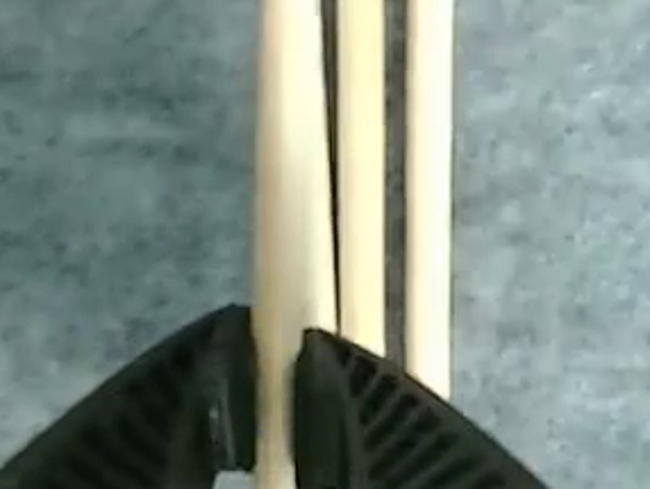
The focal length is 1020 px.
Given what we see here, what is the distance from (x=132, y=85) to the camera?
13.4 centimetres

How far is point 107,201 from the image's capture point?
0.447 ft

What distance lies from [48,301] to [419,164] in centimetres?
5.3

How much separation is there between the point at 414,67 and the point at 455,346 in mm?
37

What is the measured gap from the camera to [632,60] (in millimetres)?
129

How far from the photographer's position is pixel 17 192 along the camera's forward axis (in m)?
0.137

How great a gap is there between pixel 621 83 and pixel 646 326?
32mm

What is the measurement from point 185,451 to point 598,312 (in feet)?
0.194

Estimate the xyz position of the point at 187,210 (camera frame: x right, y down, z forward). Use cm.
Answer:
(-1.8, -0.5, 13.6)

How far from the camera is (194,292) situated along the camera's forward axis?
0.138 metres

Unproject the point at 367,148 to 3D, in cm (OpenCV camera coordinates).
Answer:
(0.5, -1.2, 13.0)

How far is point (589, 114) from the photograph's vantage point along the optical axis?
131 mm

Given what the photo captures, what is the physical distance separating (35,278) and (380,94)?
0.172 feet

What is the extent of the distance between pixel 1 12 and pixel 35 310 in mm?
40

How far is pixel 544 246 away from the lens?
13.4cm

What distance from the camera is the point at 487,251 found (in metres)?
0.134

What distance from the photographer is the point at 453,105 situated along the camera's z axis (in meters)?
0.132

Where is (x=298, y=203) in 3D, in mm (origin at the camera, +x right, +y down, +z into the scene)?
(-3, -5, 125)
